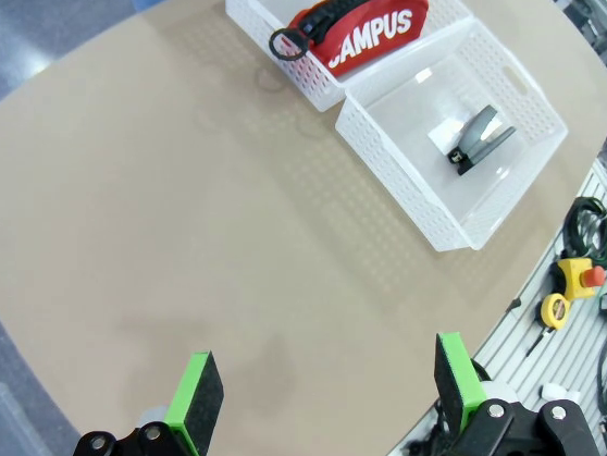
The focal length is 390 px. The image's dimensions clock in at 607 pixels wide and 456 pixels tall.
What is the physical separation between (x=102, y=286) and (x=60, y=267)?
0.051 meters

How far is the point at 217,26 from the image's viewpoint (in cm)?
45.3

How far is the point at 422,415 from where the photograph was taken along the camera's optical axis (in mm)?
393

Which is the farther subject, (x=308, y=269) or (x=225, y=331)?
(x=308, y=269)

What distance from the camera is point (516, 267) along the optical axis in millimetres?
474

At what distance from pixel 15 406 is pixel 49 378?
108.1 centimetres

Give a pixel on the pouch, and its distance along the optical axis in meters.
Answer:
(366, 29), 0.442 meters

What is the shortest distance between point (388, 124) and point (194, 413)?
0.431m

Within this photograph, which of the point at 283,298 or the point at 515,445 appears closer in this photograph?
the point at 515,445

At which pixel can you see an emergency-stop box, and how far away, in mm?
(577, 278), 604 mm

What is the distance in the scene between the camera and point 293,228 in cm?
41.1

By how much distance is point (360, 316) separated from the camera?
0.405m

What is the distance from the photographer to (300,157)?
43.4 centimetres

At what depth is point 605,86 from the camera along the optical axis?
0.678 metres

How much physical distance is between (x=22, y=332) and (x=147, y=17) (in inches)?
15.87

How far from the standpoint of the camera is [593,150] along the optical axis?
59.3 centimetres

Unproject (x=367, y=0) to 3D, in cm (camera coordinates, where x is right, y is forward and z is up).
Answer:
(7.2, 39.0, 25.6)

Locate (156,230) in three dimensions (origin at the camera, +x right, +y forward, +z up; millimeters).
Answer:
(-147, 376, -2)
